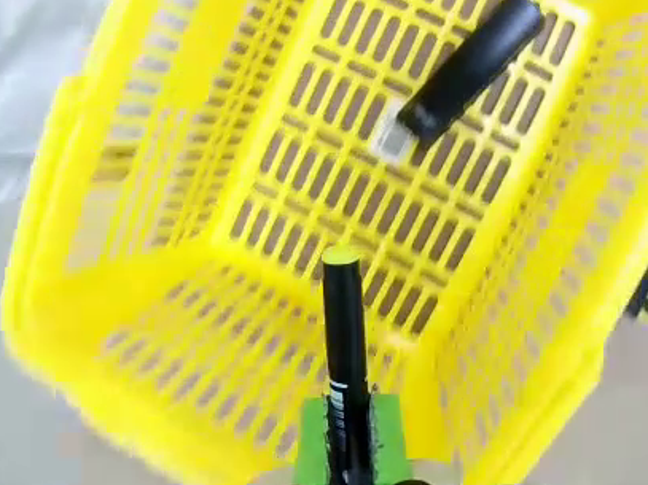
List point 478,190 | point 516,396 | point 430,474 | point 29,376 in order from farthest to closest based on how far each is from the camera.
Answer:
point 29,376
point 478,190
point 516,396
point 430,474

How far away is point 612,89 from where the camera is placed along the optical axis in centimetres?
28.6

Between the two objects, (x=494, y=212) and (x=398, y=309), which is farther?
(x=398, y=309)

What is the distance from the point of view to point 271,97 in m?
0.406

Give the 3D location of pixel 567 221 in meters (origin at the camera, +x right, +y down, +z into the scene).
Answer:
(0.125, -0.011, 0.278)

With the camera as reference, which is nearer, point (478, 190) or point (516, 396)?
point (516, 396)

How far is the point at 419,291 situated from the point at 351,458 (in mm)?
286

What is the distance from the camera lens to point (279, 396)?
31.7cm

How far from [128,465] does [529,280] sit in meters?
0.411

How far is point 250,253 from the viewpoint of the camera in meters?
0.431

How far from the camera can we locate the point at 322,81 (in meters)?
0.399

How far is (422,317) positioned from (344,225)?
8.8 cm

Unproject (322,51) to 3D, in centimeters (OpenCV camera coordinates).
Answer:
(-0.1, -13.5, 39.4)

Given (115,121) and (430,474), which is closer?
(430,474)

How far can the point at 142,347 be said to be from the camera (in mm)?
304

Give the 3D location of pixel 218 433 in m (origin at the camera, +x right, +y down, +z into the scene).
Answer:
(-0.052, 0.095, 0.275)

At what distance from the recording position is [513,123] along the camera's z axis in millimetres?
376

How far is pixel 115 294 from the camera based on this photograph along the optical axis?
0.321 metres

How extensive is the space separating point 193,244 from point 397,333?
0.531 feet

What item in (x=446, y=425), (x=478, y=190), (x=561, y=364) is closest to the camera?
(x=561, y=364)

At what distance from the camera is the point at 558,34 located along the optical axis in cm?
35.9

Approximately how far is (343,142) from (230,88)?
92 millimetres

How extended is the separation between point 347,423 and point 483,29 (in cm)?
27.1
